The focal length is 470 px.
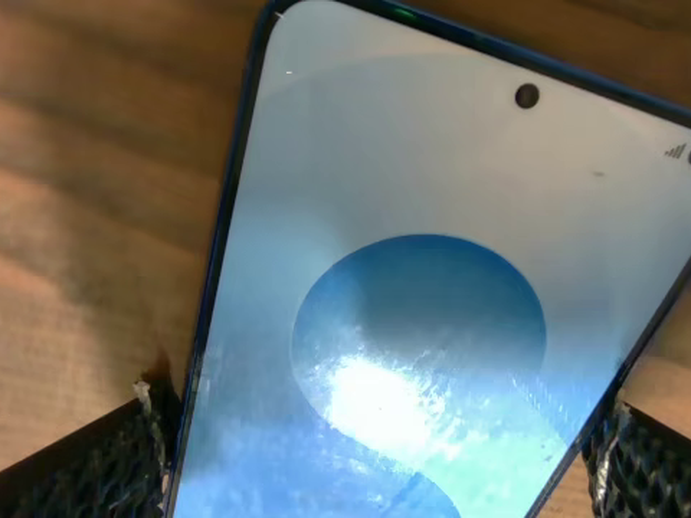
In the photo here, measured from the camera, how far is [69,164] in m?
0.08

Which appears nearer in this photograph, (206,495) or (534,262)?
(534,262)

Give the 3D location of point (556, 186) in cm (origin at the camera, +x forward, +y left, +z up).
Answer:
(7.4, -3.4, 1.2)

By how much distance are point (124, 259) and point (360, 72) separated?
0.172ft

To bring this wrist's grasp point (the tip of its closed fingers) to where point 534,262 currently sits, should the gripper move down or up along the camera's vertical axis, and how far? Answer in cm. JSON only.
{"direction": "up", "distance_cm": 3.3}

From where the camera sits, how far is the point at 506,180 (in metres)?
0.07

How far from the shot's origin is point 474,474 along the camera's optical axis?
98mm

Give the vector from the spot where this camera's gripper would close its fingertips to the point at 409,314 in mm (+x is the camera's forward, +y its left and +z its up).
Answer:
(-12, -5, 24)

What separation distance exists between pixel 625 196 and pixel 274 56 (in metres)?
0.06

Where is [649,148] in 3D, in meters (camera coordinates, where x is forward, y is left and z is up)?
(0.071, -0.049, 0.018)

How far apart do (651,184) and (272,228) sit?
0.06 meters

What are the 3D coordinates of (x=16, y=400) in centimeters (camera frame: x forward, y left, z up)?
(10.0, 6.7, -2.9)

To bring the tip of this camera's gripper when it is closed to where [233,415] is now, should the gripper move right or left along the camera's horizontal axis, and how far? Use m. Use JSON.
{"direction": "left", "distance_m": 0.029}

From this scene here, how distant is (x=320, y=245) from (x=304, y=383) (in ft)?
0.09

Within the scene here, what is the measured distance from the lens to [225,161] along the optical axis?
7.7 centimetres

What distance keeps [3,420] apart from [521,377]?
0.11 metres

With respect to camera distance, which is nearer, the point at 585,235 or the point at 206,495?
the point at 585,235

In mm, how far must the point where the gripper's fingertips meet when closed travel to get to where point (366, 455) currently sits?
7

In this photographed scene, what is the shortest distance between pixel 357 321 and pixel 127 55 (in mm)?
55

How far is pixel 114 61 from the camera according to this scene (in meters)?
0.07

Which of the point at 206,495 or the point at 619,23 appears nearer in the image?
the point at 619,23

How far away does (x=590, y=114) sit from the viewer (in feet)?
0.23

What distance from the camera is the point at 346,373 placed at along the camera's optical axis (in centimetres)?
8.9

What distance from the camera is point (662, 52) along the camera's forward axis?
6.7cm

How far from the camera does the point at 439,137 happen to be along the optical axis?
7.1cm
